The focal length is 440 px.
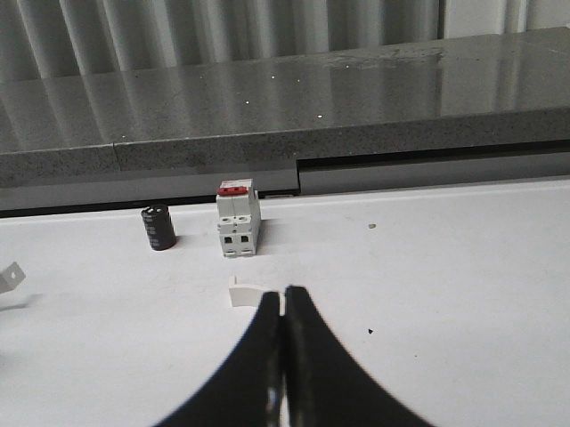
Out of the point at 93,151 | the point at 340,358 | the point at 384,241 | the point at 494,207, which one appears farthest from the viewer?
the point at 93,151

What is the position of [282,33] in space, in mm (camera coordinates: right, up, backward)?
(2, 386, -1000)

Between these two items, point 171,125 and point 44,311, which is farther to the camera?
point 171,125

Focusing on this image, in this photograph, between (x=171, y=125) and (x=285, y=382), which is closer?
(x=285, y=382)

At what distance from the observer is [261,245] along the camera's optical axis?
49.4 centimetres

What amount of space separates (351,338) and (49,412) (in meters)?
0.232

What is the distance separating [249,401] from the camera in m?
0.067

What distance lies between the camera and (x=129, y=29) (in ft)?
3.326

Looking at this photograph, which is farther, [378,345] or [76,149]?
[76,149]

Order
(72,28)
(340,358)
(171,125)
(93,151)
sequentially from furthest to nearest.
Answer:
(72,28) → (171,125) → (93,151) → (340,358)

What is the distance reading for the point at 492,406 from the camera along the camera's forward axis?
28.8 centimetres

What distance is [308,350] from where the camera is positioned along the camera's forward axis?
8.3 cm

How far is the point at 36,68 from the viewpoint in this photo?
1.087 m

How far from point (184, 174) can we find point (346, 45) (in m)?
0.614

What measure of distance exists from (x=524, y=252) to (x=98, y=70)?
39.20 inches

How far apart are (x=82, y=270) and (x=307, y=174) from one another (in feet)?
0.965

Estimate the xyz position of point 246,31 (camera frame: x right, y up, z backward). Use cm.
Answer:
(-8.3, 39.8, -102.0)

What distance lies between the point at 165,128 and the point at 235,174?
0.119 m

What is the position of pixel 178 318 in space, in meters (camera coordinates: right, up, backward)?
(-0.094, -0.105, -0.401)

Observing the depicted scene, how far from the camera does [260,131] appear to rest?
1.793ft

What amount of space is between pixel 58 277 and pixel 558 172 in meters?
0.614

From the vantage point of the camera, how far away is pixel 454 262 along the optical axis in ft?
1.411

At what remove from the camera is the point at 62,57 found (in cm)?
106.4
